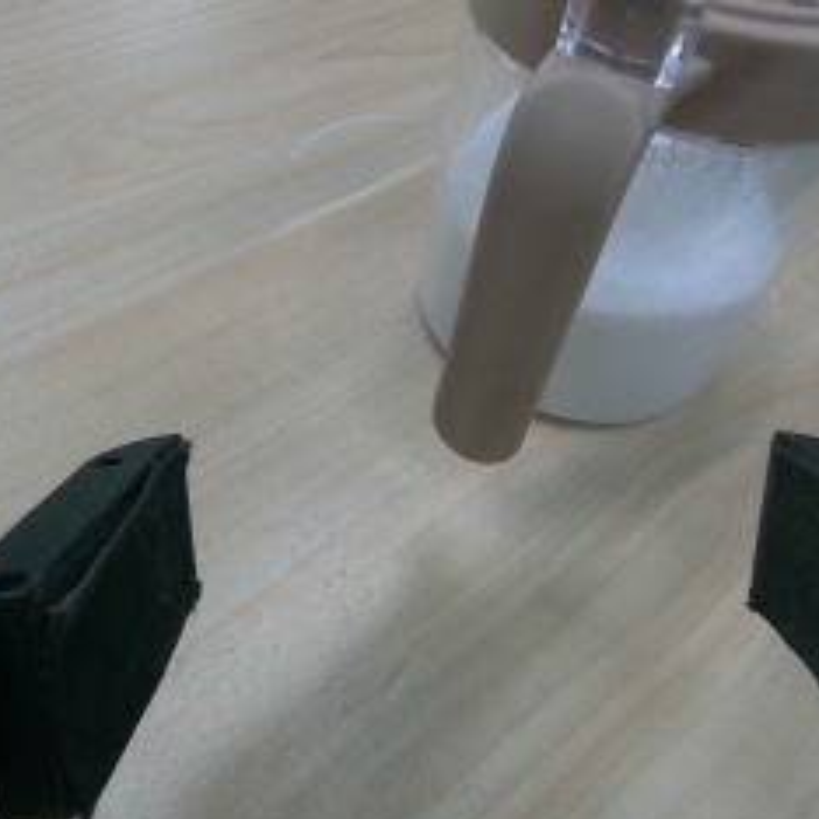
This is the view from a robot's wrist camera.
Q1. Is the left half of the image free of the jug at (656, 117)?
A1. yes

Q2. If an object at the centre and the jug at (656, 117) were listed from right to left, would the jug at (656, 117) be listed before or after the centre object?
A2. before

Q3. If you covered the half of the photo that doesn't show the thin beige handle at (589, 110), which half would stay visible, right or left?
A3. right

